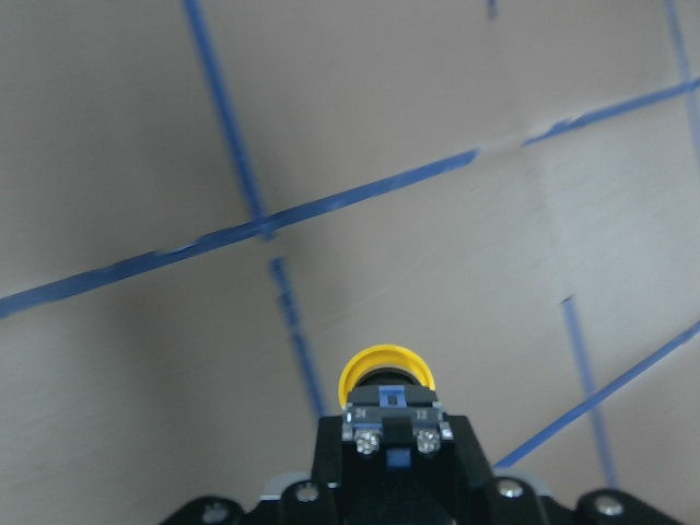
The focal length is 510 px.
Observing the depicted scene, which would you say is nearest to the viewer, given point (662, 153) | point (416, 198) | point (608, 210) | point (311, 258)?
point (311, 258)

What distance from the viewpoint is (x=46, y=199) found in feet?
0.895

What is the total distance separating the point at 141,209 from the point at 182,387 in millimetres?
107

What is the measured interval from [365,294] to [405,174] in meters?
0.095

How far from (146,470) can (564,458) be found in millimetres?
342

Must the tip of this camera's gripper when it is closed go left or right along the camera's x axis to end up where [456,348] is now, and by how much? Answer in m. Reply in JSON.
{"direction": "right", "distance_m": 0.067}

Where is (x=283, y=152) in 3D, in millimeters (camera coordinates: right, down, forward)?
(-46, -74, 334)

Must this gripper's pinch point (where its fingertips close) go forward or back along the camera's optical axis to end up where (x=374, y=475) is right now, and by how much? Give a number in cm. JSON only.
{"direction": "back", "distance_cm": 3.6}

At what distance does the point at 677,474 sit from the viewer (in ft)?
1.685

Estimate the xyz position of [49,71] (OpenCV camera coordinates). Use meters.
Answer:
(-0.165, -0.105, 0.275)

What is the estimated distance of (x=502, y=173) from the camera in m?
0.419

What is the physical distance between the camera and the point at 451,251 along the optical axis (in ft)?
1.288

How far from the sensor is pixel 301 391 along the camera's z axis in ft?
1.096

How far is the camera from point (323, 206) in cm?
34.6

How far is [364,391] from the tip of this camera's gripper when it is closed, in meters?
0.022

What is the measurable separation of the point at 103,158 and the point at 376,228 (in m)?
0.179

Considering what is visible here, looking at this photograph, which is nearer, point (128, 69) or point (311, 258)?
point (128, 69)

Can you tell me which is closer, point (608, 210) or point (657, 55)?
point (608, 210)

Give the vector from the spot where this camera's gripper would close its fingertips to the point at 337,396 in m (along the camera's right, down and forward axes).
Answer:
(-0.023, 0.032, 0.185)

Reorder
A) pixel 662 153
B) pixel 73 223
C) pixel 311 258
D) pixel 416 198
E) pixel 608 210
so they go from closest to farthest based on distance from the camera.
pixel 73 223 → pixel 311 258 → pixel 416 198 → pixel 608 210 → pixel 662 153

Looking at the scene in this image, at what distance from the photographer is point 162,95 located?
0.301m

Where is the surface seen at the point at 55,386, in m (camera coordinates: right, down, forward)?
(-0.160, 0.066, 0.272)

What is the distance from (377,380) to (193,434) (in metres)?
0.170

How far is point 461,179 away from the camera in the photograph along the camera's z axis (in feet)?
1.310

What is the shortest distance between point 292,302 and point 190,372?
76mm

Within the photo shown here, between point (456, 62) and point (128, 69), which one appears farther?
point (456, 62)

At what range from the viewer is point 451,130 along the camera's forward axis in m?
0.396
